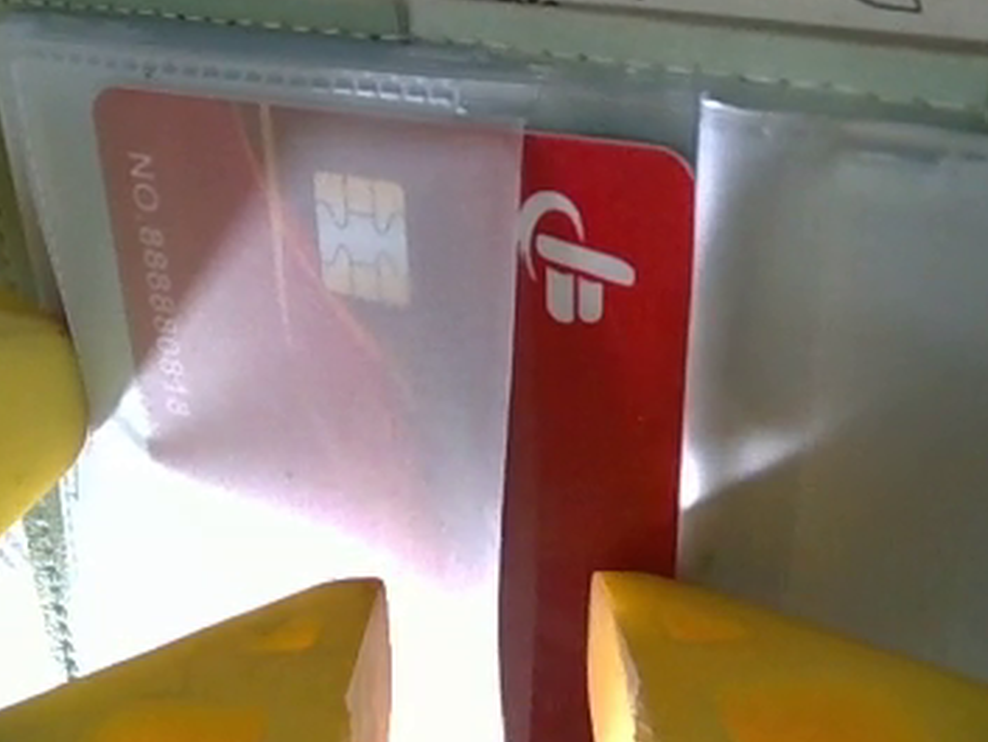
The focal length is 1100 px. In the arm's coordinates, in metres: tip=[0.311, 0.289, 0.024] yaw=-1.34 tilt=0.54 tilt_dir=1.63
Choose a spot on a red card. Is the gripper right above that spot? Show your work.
Red card: pixel (608, 385)
Going straight down, the gripper lands at: (529, 582)
Error right in the picture ≈ 0.007 m
Error up in the picture ≈ 0.023 m
Picture right, in the arm's axes = (cos(yaw), sin(yaw)) = (cos(-1.34), sin(-1.34)) = (0.229, -0.973)
Picture up, in the arm's axes = (-sin(yaw), cos(yaw)) = (0.973, 0.229)
Move = error right × picture right + error up × picture up = 0.007 × (0.229, -0.973) + 0.023 × (0.973, 0.229) = (0.024, -0.002) m
Goal = tip + move = (0.311, 0.289) + (0.024, -0.002) = (0.335, 0.287) m
Length of the move = √(0.024² + (-0.002)²) = 0.024 m
Lined up (within 0.02 m)? 0.024 ≥ 0.02, so no
